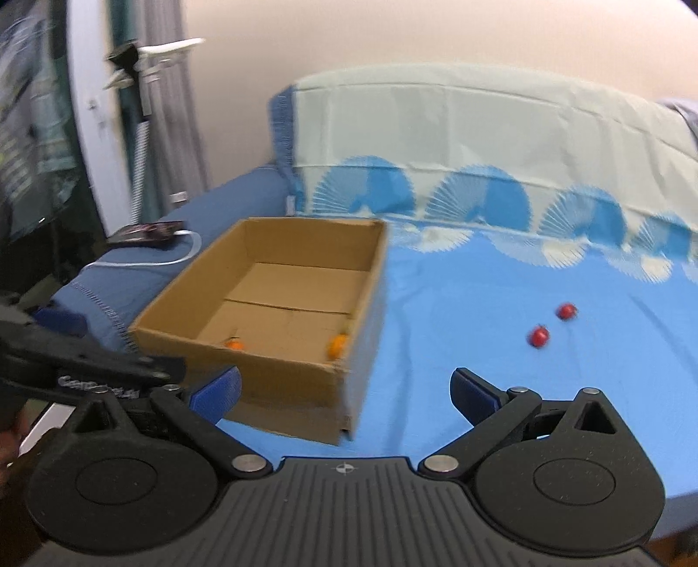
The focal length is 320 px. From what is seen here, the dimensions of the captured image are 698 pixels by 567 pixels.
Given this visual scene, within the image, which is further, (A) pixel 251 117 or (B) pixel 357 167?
(A) pixel 251 117

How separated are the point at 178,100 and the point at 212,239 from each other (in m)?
0.766

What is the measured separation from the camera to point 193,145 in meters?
1.044

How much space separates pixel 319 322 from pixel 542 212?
0.621 metres

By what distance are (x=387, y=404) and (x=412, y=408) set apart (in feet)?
0.110

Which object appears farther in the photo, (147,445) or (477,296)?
(477,296)

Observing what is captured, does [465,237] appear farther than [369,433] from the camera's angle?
Yes

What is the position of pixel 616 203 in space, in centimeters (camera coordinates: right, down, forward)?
(69.9, -23.2, 60.7)

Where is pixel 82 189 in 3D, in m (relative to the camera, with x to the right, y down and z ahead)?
(-1.213, -0.477, 1.082)

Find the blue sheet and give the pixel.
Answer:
(458,305)

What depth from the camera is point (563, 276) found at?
0.585 metres

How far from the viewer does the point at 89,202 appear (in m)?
1.065

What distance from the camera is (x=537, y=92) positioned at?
585 millimetres

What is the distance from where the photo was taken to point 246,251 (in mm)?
628

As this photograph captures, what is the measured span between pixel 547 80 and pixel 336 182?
629 millimetres

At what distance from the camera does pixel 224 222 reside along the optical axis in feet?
1.982

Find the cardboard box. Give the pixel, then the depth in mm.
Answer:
(279, 380), 316 mm

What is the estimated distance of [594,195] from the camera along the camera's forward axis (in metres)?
0.628

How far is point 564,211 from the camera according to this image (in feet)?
2.218
